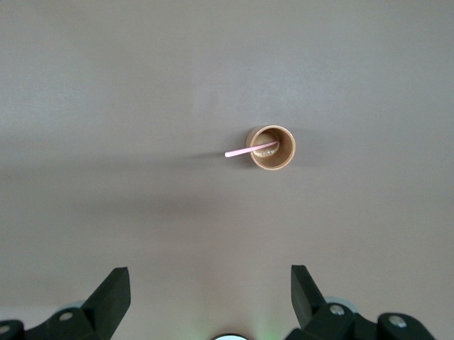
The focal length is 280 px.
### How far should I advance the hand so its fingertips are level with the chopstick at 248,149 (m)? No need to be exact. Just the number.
0.39

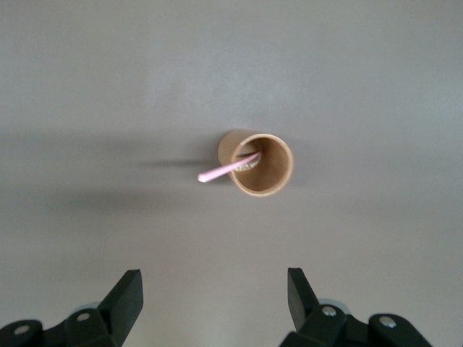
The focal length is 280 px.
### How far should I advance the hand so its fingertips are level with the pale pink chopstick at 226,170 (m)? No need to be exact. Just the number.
0.16

